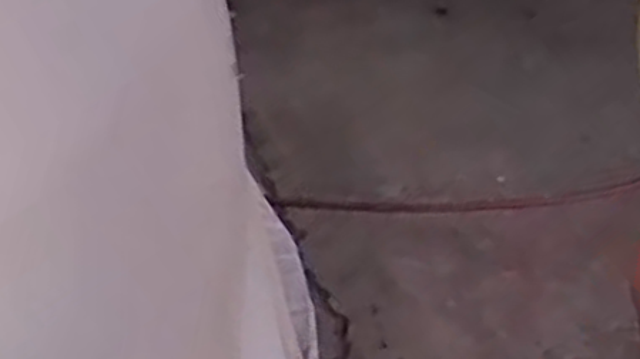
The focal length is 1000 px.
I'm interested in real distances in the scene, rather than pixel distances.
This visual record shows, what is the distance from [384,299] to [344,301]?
0.061 meters

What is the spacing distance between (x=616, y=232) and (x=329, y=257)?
18.24 inches

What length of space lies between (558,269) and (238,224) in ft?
3.434

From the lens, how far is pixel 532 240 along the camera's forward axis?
5.261 ft

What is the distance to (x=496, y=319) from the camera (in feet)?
4.845

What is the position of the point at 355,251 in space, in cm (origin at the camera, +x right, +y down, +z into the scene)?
(5.7, 11.6, 160.3)

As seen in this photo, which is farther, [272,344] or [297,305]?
[297,305]

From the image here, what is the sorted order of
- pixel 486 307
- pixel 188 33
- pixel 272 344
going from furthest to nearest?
1. pixel 486 307
2. pixel 272 344
3. pixel 188 33

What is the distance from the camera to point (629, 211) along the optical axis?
159.2 centimetres

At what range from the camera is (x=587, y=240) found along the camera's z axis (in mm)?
1600

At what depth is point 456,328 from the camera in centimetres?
147.0

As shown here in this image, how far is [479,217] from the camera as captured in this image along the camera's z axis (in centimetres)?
163.2

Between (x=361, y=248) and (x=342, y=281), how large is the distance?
0.075 metres

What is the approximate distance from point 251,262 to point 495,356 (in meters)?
0.868

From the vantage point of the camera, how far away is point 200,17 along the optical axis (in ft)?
1.664

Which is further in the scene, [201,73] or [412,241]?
[412,241]

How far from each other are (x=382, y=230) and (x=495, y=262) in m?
0.197

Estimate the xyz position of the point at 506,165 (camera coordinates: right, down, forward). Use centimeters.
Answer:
(34.7, -2.6, 184.0)

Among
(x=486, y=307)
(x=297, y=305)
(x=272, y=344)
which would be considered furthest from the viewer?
(x=486, y=307)

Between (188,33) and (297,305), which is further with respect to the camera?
(297,305)

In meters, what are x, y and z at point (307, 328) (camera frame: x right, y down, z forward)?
(-0.009, 0.102, 0.687)

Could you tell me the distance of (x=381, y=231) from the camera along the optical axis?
64.01 inches

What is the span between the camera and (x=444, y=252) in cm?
157.1
